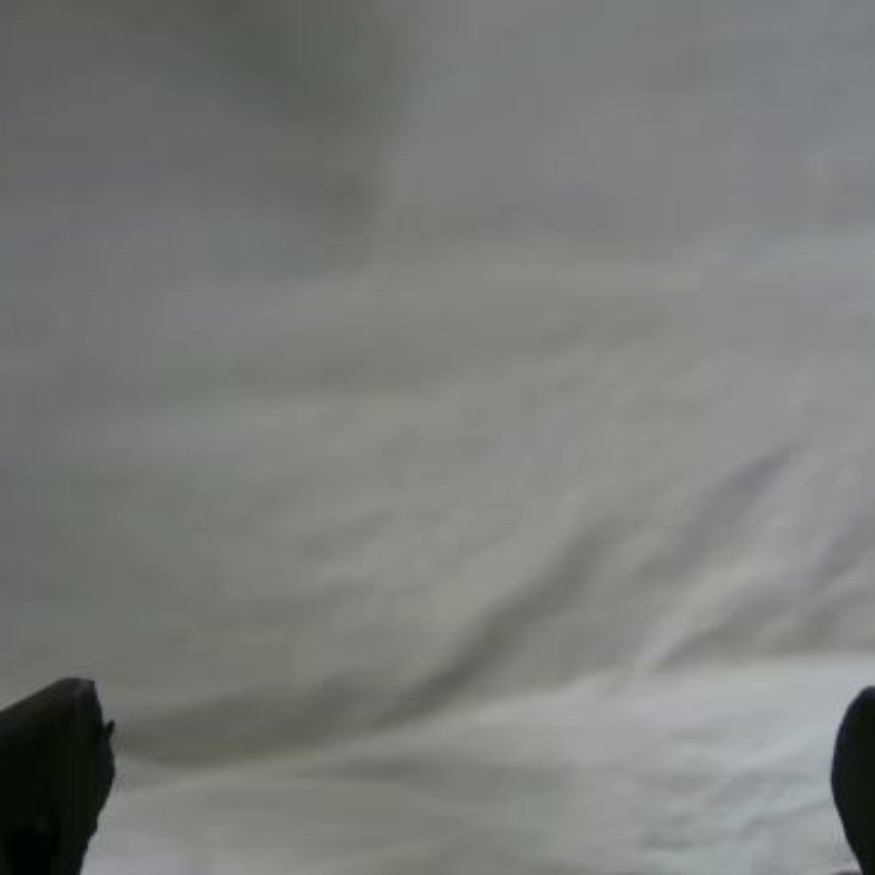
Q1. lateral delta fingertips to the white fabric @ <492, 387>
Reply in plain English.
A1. Roughly 0.4 cm to the right.

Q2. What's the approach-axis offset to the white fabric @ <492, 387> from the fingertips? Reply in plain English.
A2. Roughly 9.7 cm ahead of the tips.

